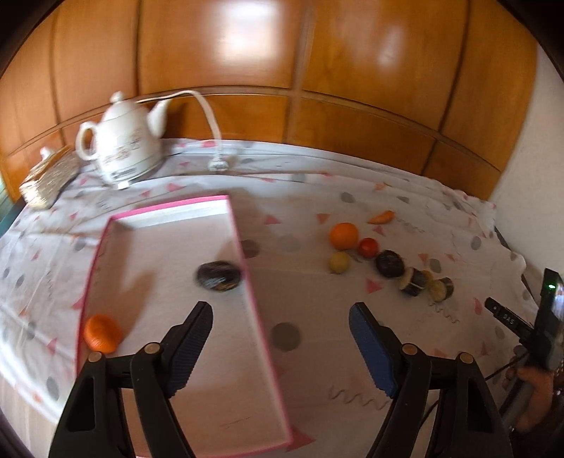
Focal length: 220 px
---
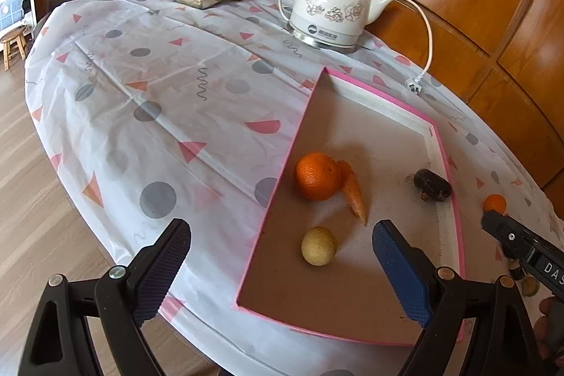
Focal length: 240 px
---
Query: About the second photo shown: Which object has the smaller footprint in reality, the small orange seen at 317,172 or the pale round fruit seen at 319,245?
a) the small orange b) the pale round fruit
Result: b
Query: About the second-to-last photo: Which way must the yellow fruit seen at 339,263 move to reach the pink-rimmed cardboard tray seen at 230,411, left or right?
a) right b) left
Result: b
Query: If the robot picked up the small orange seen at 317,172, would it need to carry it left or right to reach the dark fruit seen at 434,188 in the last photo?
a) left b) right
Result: b
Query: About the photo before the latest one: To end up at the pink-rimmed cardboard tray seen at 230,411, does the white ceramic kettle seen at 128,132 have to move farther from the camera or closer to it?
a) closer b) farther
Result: a
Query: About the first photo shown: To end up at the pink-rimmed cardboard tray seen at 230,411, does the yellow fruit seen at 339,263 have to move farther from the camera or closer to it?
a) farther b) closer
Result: b
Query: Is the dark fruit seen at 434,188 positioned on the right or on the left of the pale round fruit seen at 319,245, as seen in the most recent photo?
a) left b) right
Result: b
